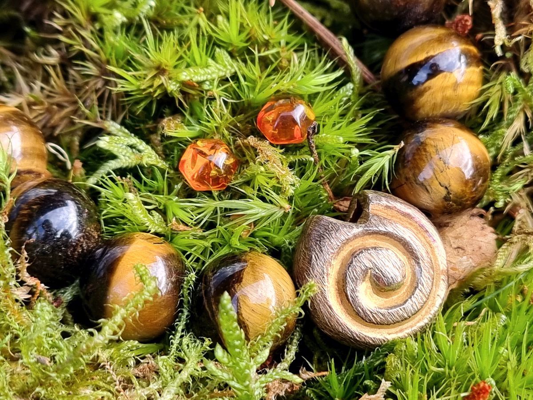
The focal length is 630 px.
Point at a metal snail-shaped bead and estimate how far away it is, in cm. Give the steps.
Pixel: (373, 271)
Endpoints: (310, 301), (442, 245)
Size in the image = sqrt((442 - 310)**2 + (301 - 245)**2) = 143 px
Physical size ~ 1.1 cm
Depth = focal length * physical size / size in the image = 630 * 1.1 / 143 = 4.8 cm
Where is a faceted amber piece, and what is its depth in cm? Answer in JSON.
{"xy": [208, 165], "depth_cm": 5.1}
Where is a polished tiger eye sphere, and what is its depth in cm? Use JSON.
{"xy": [123, 283], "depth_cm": 4.7}
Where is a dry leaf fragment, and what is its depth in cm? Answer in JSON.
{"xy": [466, 243], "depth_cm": 5.4}
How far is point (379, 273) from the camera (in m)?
0.05
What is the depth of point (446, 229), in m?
0.06
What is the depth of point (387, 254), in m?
0.05
